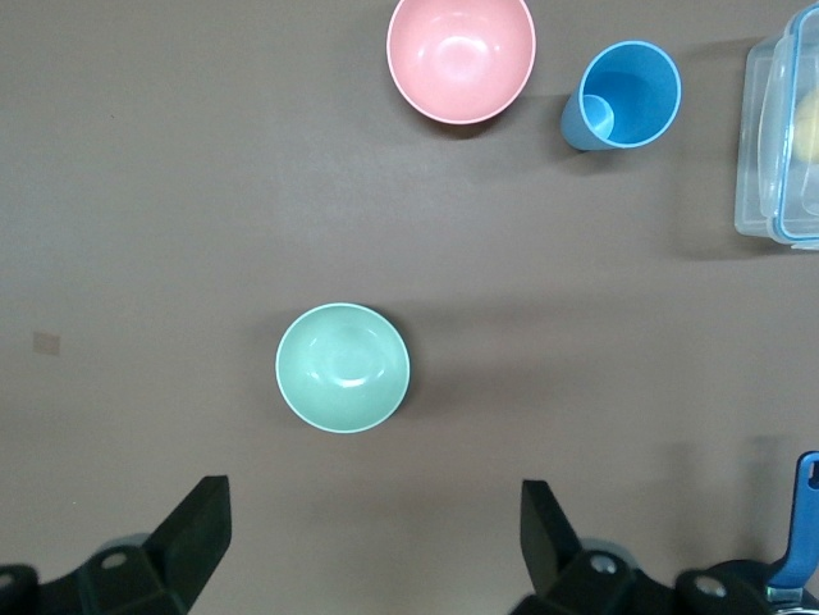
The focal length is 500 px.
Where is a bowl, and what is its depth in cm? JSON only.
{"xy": [342, 369], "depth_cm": 54.6}
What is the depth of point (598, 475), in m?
0.567
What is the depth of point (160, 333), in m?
0.548
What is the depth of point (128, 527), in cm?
58.6
